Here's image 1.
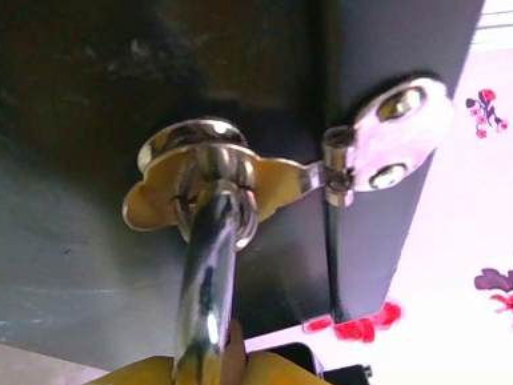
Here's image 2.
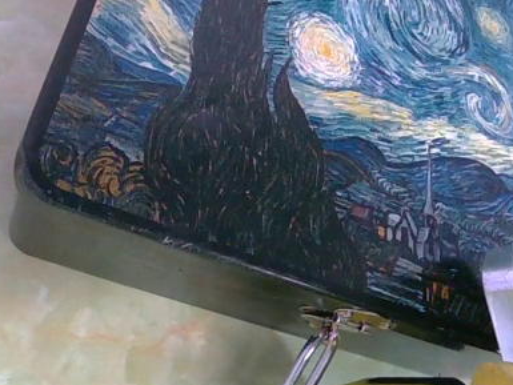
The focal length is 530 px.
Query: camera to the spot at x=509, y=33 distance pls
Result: Roughly 25.8 cm.
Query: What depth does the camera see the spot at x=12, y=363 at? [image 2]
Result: Roughly 19.2 cm.
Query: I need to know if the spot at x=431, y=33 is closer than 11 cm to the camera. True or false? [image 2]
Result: False.
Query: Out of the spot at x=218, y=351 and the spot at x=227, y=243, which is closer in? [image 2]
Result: The spot at x=227, y=243.
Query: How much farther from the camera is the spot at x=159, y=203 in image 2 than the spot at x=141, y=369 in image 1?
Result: 6.5 cm.
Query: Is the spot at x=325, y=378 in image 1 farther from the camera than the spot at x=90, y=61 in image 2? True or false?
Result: True.
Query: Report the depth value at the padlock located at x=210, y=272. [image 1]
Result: Roughly 6.9 cm.
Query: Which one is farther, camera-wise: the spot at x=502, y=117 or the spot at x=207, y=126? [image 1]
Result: The spot at x=502, y=117.
